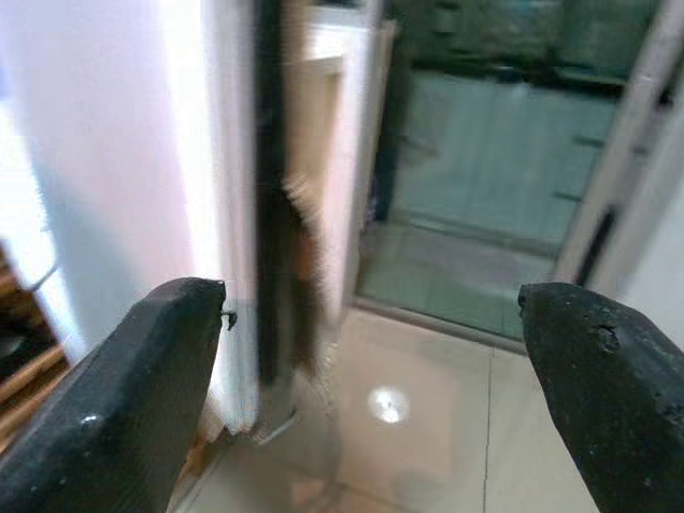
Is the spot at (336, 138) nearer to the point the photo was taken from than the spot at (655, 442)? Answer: No
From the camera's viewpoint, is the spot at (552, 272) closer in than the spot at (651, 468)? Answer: No
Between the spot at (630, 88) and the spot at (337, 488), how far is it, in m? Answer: 1.018
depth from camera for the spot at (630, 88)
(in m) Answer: 0.904
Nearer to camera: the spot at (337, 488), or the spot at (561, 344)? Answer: spot at (561, 344)
